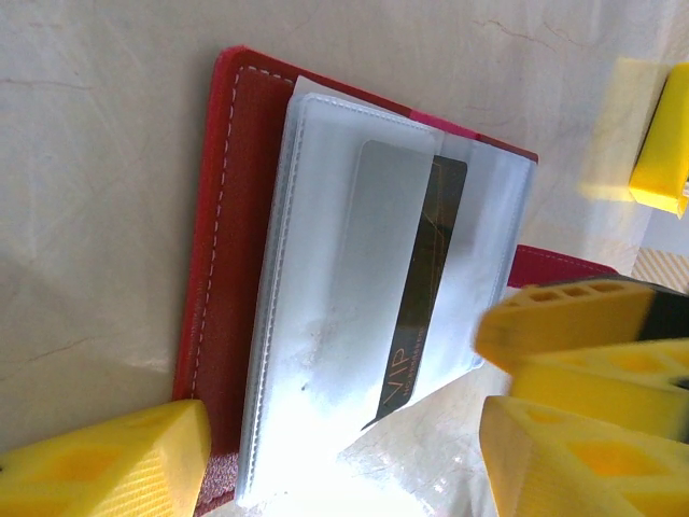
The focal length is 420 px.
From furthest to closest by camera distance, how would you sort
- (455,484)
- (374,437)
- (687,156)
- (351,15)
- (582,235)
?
(687,156) → (582,235) → (455,484) → (374,437) → (351,15)

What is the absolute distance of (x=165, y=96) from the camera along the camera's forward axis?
2.76 inches

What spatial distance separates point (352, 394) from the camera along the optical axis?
11.9 centimetres

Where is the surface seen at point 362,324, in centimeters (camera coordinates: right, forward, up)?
(0.6, 11.2, -1.7)

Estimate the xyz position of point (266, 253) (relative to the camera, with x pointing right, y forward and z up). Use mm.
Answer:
(-14, 85, 1)

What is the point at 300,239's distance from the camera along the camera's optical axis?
86mm

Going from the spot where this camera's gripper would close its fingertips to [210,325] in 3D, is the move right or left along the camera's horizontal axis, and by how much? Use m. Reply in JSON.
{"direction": "left", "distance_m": 0.027}

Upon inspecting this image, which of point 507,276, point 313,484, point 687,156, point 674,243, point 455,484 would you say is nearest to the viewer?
point 313,484

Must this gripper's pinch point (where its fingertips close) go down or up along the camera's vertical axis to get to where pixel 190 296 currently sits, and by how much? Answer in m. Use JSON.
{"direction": "up", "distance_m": 0.028}

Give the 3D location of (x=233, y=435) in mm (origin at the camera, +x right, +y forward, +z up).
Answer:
(-24, 97, -41)

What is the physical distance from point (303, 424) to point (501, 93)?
0.13 m

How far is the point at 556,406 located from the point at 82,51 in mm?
122

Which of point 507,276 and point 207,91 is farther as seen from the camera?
point 507,276

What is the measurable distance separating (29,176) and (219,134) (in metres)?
0.03

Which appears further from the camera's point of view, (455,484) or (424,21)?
(455,484)

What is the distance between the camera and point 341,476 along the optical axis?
15.2 cm

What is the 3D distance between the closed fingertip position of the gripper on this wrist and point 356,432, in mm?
40

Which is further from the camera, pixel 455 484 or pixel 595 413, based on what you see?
pixel 455 484

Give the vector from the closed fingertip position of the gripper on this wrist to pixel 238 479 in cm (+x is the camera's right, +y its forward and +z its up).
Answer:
(-2.4, 0.4, -1.6)

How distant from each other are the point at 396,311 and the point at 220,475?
6.3 cm

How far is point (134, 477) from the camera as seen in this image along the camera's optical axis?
0.205 feet

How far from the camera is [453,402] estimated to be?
0.21m

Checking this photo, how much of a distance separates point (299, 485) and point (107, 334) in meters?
0.09

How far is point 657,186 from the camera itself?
36.6cm

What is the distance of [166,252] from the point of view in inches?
3.09

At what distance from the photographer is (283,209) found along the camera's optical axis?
0.266 feet

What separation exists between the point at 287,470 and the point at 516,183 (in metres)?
0.13
